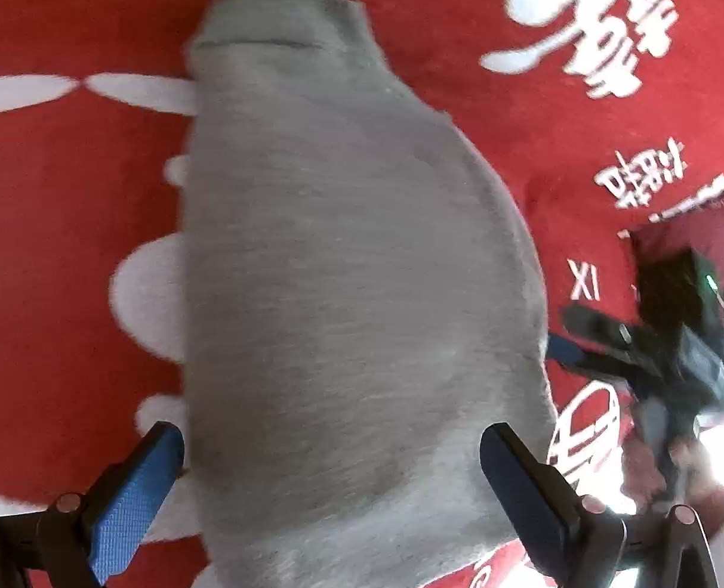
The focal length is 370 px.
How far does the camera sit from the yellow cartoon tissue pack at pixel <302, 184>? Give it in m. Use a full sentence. There isn't a yellow cartoon tissue pack in this view.
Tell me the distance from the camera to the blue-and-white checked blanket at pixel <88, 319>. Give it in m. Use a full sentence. I'd need a view that shows the blue-and-white checked blanket, and this one doesn't.
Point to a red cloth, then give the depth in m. <42, 294>, 0.101 meters
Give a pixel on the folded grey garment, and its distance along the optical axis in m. <353, 318>, 0.133 meters
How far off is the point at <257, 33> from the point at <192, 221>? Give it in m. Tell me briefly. Looks like 0.096 meters.
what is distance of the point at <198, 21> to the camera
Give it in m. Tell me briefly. Looks like 0.145 meters.
